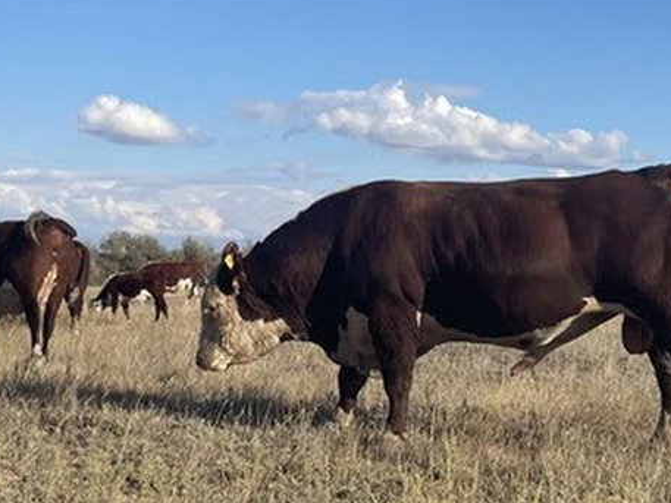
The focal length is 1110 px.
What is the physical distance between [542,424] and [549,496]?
2907 mm

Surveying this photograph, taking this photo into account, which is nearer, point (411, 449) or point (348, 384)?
point (411, 449)

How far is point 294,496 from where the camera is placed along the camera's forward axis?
274 inches

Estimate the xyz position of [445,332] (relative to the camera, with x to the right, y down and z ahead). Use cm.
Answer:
(93, 68, 945)

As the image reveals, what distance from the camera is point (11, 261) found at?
1494 cm

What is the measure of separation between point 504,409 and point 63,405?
12.8ft

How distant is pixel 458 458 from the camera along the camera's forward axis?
7.59 metres

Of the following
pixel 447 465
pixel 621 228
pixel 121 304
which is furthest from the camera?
pixel 121 304

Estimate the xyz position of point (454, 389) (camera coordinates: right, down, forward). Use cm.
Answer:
(125, 145, 1172)

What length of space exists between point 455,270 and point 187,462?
2.83m

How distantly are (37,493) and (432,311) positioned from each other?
3.75 meters

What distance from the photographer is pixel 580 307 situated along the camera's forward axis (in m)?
8.95

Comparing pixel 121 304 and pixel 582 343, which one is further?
pixel 121 304

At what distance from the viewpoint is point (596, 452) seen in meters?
8.19

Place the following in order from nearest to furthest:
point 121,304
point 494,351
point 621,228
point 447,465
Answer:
point 447,465, point 621,228, point 494,351, point 121,304

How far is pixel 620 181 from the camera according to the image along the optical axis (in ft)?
29.9

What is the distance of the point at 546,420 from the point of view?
962cm

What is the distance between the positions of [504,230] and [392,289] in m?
1.04

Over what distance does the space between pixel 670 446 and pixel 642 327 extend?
143 cm

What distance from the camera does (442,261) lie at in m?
9.25

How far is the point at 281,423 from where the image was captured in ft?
30.5

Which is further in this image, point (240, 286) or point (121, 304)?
point (121, 304)

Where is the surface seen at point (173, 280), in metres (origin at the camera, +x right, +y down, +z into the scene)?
(-4.65, 0.84, 32.08)
